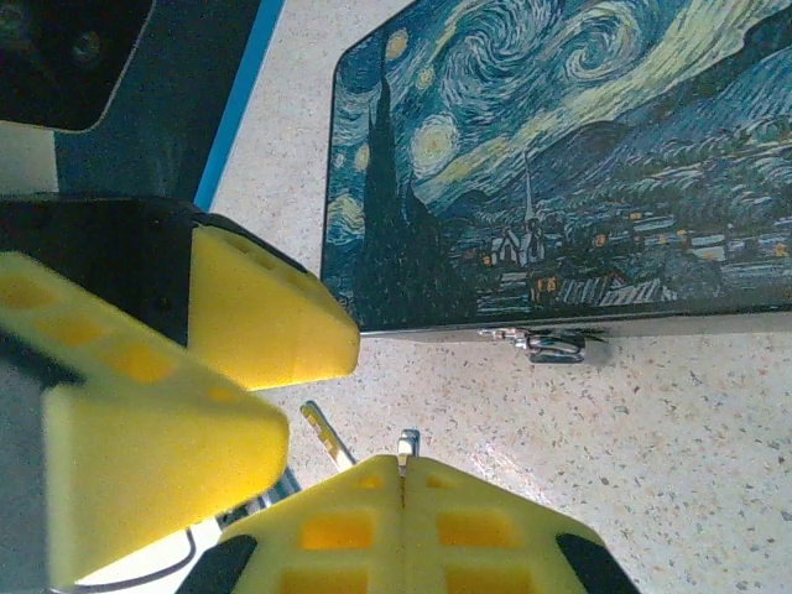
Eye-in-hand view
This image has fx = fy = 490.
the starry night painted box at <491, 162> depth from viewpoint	21 cm.
